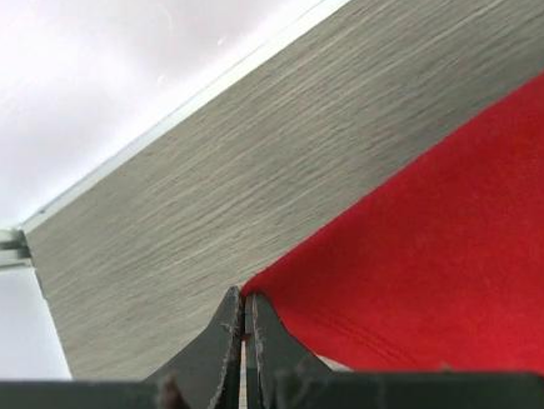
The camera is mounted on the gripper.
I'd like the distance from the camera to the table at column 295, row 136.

0.277m

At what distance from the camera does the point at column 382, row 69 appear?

0.252m

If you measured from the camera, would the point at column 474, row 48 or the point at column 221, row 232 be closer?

the point at column 474, row 48

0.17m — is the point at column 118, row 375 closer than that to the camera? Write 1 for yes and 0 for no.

0

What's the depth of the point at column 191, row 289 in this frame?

0.316m

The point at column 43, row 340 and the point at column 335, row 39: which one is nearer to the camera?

the point at column 335, row 39

